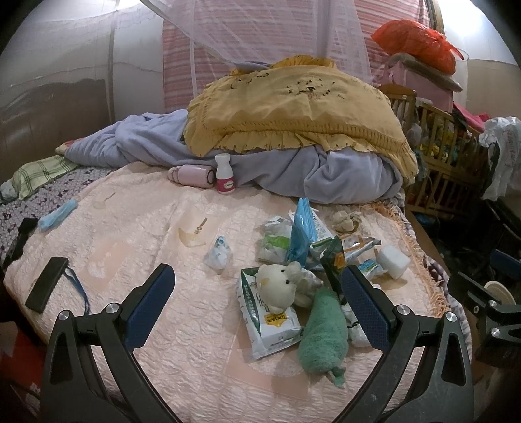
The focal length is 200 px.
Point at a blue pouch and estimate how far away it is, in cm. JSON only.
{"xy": [302, 231], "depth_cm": 26.2}
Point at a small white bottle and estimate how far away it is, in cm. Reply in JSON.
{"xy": [225, 182], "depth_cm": 54.3}
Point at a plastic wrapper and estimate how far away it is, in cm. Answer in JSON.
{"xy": [272, 332], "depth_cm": 20.4}
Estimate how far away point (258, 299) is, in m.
0.246
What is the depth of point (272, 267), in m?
0.246
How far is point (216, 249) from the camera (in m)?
0.336
